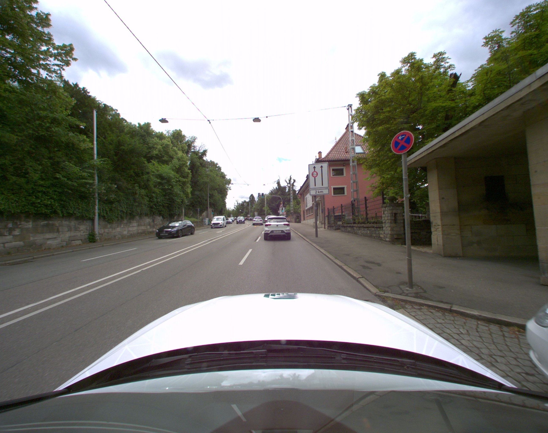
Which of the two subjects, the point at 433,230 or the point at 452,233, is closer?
the point at 452,233

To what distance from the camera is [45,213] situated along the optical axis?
10.6m

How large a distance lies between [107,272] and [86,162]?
10943 millimetres

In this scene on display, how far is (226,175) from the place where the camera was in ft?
207

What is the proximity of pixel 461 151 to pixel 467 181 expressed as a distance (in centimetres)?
114

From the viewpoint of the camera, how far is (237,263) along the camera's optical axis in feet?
22.0

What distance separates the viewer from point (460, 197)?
21.0 ft

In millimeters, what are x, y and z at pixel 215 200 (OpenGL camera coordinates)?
(-13415, 3081, -44460)

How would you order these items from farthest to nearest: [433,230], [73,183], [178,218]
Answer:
1. [178,218]
2. [73,183]
3. [433,230]

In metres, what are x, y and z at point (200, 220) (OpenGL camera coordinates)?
(-12.79, -0.84, -33.73)

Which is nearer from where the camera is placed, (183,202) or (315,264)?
(315,264)

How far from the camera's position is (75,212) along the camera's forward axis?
12165 mm

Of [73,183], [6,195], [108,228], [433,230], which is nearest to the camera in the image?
[433,230]

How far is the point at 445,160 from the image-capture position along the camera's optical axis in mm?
6294

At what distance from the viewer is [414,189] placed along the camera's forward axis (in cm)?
1033

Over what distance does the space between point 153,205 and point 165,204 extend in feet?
5.69

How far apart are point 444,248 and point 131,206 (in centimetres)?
2015

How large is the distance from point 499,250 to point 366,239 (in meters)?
4.94

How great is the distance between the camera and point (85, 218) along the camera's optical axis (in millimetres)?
12974

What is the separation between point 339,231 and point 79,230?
56.8 feet

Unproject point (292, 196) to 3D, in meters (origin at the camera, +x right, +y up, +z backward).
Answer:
(4.06, 4.96, -54.92)

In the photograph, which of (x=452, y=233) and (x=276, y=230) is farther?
(x=276, y=230)

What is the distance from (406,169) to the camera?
29.6 feet
